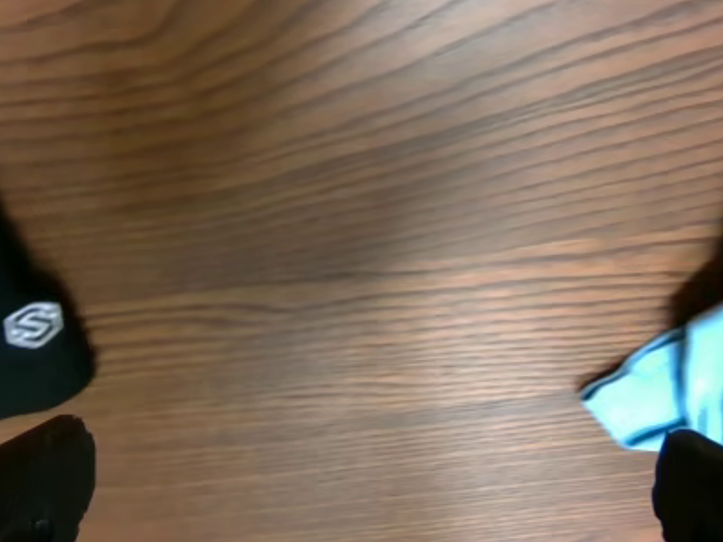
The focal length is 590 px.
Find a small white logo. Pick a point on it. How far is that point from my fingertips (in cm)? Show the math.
Where the fingertips would meet: at (373, 450), depth: about 9.5 cm
Small white logo: at (35, 322), depth: about 22.5 cm
Forward = object depth - fingertip depth = 22.5 - 9.5 = 13.0 cm
Right of the fingertips: about -13.0 cm
Down from the fingertips: about -0.3 cm
Straight-line distance = sqrt(forward^2 + right^2 + down^2) = sqrt(13.0^2 + (-13.0)^2 + (-0.3)^2) = 18.4 cm
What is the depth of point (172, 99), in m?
0.21
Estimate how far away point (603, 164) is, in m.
0.22
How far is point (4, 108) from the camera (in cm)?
20.8
